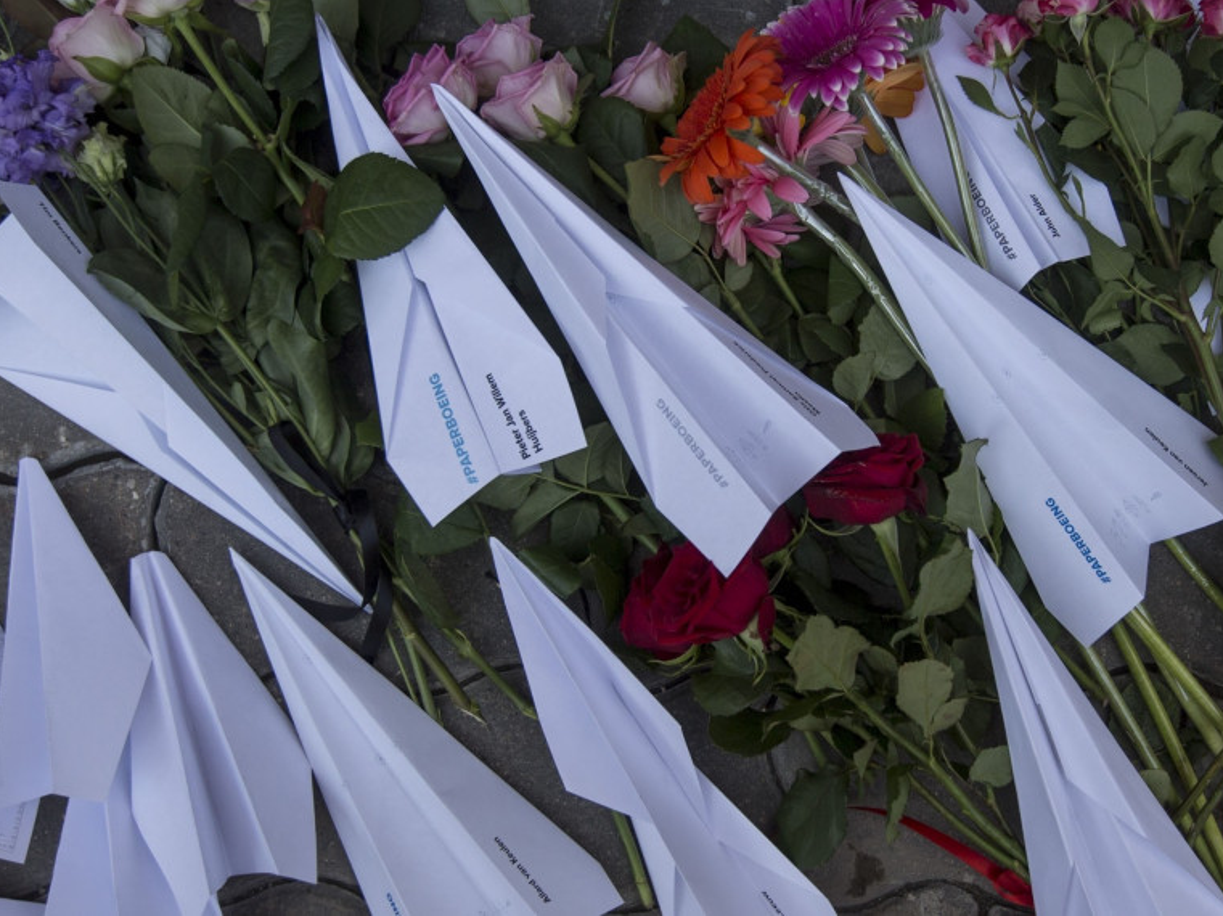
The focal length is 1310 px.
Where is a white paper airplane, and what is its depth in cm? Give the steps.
Location: (447, 341)
Opposite edges: (320, 21), (499, 473)
Span in the image = √((499 − 320)² + (473 − 21)²) = 486 px
Actual span ≈ 24.8 cm
Depth = focal length × actual span / span in the image = 1310 × 24.8 / 486 = 66.8 cm
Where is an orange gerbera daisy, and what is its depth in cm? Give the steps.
Location: (723, 119)
Opposite edges: (685, 196), (770, 40)
Span in the image = √((770 − 685)² + (196 − 40)²) = 178 px
Actual span ≈ 8.3 cm
Depth = focal length × actual span / span in the image = 1310 × 8.3 / 178 = 61.1 cm
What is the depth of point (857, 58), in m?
0.613
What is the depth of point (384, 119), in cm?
69.7
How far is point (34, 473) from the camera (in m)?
0.723
